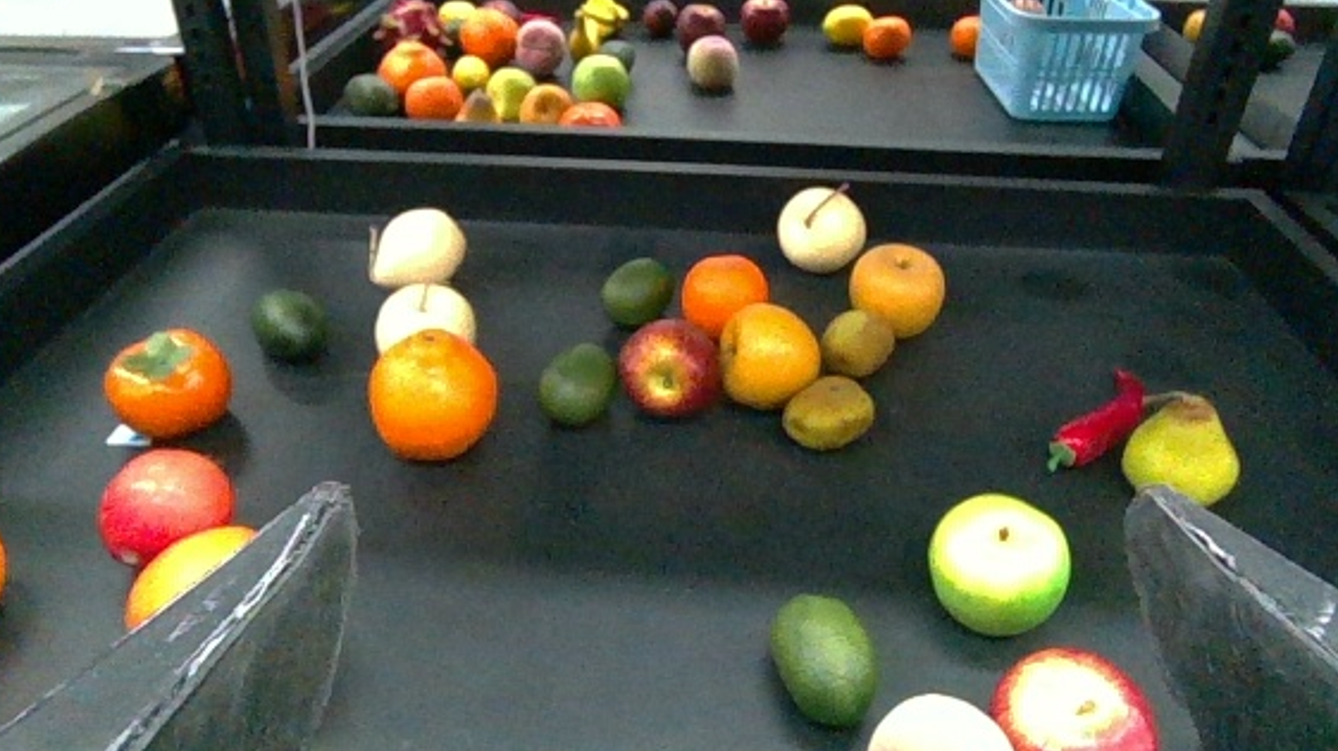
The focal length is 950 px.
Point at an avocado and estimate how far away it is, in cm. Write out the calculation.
Location: (824, 656)
Endpoints: (793, 596), (858, 727)
Span in pixels = √((858 - 793)² + (727 - 596)²) = 146 px
True span ≈ 7.8 cm
Depth = focal length · true span / span in pixels = 950 · 7.8 / 146 = 50.8 cm
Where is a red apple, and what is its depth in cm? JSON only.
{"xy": [1076, 733], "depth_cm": 46.7}
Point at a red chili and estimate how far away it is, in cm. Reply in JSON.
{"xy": [1107, 420], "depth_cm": 74.1}
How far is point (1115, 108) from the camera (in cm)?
143.3
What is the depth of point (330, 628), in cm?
9.3
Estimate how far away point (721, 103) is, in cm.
147.5
